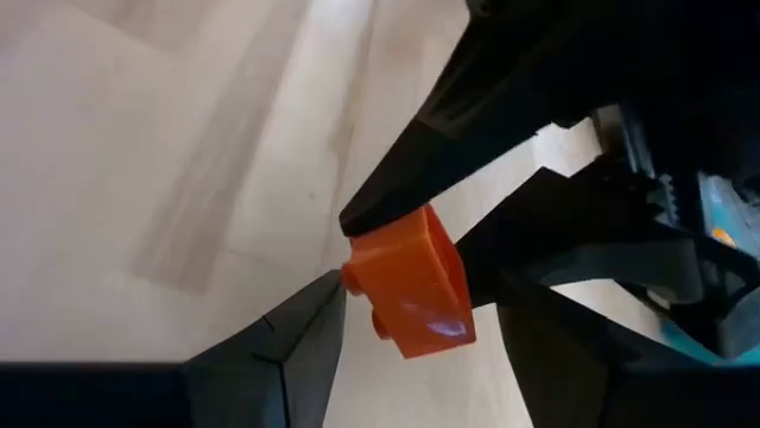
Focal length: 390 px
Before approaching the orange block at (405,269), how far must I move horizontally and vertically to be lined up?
Jog 0.5 cm to the left and 1.3 cm up.
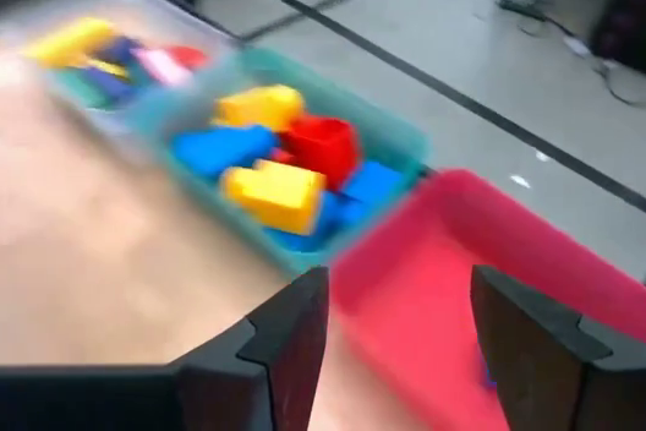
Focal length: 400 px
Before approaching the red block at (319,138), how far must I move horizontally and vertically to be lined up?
Jog 4.1 cm to the left and 0.5 cm up.
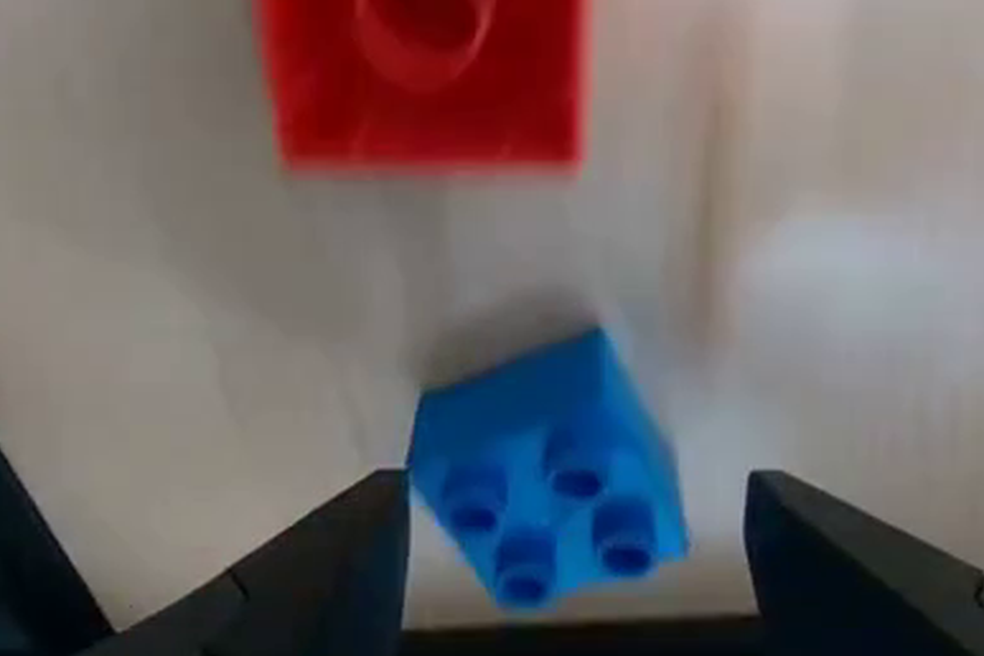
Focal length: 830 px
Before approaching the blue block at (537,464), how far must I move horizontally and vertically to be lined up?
Jog 0.6 cm to the left and 0.3 cm up.
